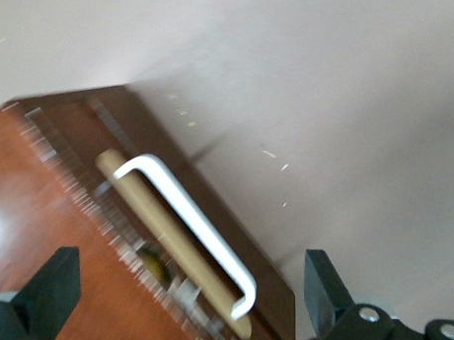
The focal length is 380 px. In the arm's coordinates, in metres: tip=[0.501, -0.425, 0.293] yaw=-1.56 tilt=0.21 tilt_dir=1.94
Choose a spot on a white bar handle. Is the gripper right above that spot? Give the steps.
White bar handle: pixel (189, 223)
Going straight down, the gripper lands at: (259, 124)
Gap right in the image ≈ -0.043 m
Gap up in the image ≈ -0.055 m
Image right, in the arm's axes = (cos(yaw), sin(yaw)) = (cos(-1.56), sin(-1.56)) = (0.011, -1.000)
Image up, in the arm's axes = (-sin(yaw), cos(yaw)) = (1.000, 0.011)
Move = gap right × image right + gap up × image up = -0.043 × (0.011, -1.000) + (-0.055) × (1.000, 0.011) = (-0.055, 0.042) m
Goal = tip + move = (0.501, -0.425) + (-0.055, 0.042) = (0.446, -0.383) m
Length of the move = √((-0.055)² + 0.042²) = 0.069 m
Lined up (within 0.02 m)? 0.069 ≥ 0.02, so no
